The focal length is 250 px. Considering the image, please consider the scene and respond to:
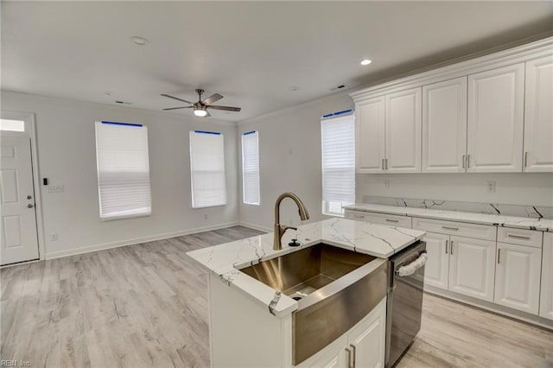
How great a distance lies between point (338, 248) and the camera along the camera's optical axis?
1.71m

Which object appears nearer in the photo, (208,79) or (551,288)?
(551,288)

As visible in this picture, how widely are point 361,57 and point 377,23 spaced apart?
0.66 metres

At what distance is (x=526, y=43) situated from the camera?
250 cm

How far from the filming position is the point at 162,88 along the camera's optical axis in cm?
374

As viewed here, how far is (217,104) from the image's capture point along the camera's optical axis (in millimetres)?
4797

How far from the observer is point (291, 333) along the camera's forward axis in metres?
0.96

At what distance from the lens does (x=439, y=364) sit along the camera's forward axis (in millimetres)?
1844

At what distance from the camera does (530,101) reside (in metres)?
2.32

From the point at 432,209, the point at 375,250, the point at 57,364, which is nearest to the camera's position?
the point at 375,250

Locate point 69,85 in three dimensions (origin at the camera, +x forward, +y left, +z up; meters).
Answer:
(3.54, 2.96, 1.42)

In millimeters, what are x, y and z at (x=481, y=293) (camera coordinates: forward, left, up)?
(2467, -2046, -1090)

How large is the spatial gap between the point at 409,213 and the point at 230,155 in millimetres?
4608

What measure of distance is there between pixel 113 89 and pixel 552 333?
19.1ft

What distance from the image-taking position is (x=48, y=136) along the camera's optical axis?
163 inches

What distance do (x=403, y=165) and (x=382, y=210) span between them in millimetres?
647

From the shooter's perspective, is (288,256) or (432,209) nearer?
(288,256)

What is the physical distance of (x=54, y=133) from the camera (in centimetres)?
420

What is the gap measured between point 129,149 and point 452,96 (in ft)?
17.5

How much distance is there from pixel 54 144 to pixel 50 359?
364 centimetres

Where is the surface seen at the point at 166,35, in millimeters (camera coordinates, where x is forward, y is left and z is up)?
(2324, 1035, 1392)

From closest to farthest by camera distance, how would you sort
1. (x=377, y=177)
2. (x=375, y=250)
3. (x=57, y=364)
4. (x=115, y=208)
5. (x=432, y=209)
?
1. (x=375, y=250)
2. (x=57, y=364)
3. (x=432, y=209)
4. (x=377, y=177)
5. (x=115, y=208)

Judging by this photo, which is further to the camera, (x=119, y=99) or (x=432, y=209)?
(x=119, y=99)
